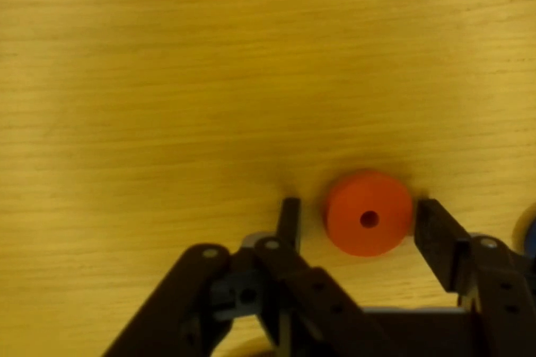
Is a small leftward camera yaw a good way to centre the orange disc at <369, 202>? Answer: no
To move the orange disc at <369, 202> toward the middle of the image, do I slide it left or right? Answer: left
